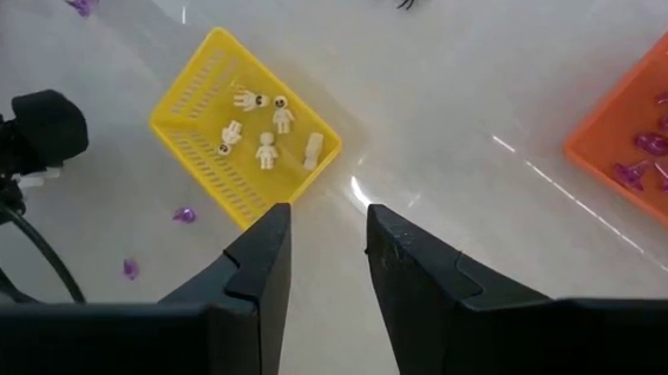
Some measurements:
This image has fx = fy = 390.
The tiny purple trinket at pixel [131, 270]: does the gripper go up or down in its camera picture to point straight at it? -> down
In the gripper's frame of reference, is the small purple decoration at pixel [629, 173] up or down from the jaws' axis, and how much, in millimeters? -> down 50
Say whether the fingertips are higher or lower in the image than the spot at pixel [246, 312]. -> higher
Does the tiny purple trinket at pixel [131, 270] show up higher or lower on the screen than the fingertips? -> lower
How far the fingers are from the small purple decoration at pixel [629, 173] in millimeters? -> 281
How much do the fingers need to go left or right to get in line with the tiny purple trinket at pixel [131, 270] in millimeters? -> left 202
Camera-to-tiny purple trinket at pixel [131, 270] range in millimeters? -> 432
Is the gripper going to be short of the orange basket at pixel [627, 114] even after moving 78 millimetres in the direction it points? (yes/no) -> yes
